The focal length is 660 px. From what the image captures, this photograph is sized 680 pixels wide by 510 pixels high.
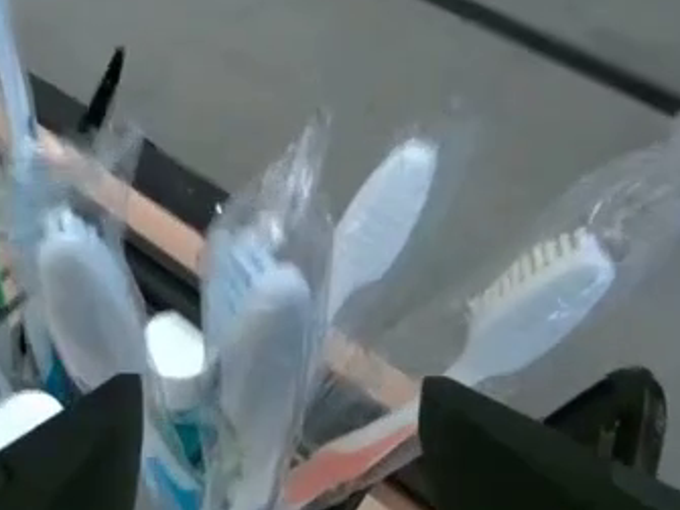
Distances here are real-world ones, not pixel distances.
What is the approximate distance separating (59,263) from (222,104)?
145.2cm

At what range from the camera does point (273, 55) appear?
1603mm

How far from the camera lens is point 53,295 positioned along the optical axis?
0.111 meters

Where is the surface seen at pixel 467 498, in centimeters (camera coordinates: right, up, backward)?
(1.6, -3.2, -9.0)

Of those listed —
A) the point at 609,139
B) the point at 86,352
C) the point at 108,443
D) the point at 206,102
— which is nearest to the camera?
the point at 108,443

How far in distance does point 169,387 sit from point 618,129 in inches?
64.04

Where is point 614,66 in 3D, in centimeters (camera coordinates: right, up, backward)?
(64.0, 44.8, -173.8)

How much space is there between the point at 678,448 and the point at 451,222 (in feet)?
1.862

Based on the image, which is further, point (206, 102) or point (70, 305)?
point (206, 102)

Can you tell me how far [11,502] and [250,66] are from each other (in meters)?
1.596

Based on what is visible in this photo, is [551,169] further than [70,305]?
Yes

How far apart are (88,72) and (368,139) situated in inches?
26.33

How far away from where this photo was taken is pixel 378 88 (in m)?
1.590

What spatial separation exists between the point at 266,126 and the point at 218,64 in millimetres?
224

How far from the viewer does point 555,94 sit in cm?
166.1

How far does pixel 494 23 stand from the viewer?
1762mm

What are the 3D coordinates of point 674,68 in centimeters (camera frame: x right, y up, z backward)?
(78.4, 44.3, -176.3)

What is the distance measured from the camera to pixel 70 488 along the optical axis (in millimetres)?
65

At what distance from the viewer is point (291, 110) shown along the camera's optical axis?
1.517 m

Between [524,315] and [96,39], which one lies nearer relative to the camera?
[524,315]

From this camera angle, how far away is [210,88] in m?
1.519

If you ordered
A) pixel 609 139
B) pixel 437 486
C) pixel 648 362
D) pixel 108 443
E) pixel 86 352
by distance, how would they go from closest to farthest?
pixel 108 443 → pixel 437 486 → pixel 86 352 → pixel 648 362 → pixel 609 139

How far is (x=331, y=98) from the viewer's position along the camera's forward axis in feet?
5.092
